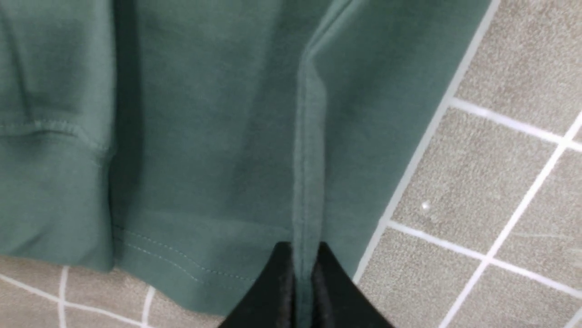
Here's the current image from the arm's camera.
Q: From the camera, how far is the spot at pixel (102, 58) (centimeters)?
A: 14 centimetres
Q: Could you check if the spot at pixel (368, 150) is closer to the camera than 30 centimetres? Write 1 for yes and 0 for no.
A: 1
Q: For this image, determine the depth of the spot at pixel (12, 135). (in centimeters)
A: 15 centimetres
Q: Please determine how far apart the spot at pixel (368, 150) and the spot at pixel (470, 56) are. (in centimeters)
A: 4 centimetres
Q: Can you estimate how far the spot at pixel (12, 128) is from the spot at pixel (390, 192) (centimeters)?
A: 14 centimetres
